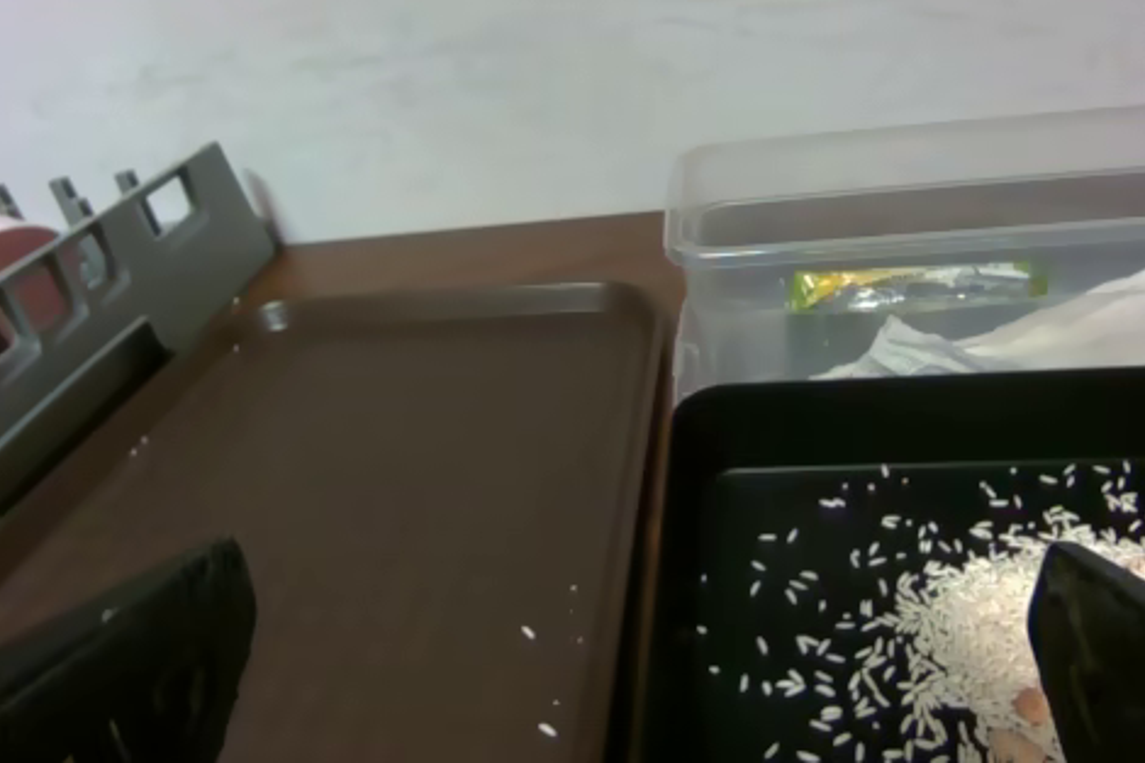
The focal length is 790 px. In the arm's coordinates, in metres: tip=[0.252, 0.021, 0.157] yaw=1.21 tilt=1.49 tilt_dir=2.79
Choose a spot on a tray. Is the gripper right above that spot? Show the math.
Tray: pixel (391, 435)
Where the gripper would land: below the image
Gap right in the image ~ -0.154 m
Gap up in the image ~ 0.263 m
Image right, in the arm's axes = (cos(yaw), sin(yaw)) = (cos(1.21), sin(1.21)) = (0.353, 0.936)
Image up, in the arm's axes = (-sin(yaw), cos(yaw)) = (-0.936, 0.353)
Move = gap right * image right + gap up * image up = -0.154 * (0.353, 0.936) + 0.263 * (-0.936, 0.353) = (-0.301, -0.051) m
New position = tip + move = (0.252, 0.021) + (-0.301, -0.051) = (-0.049, -0.030) m
Distance to move = sqrt((-0.301)**2 + (-0.051)**2) = 0.305 m
Lined up (within 0.02 m)? 0.305 >= 0.02, so no
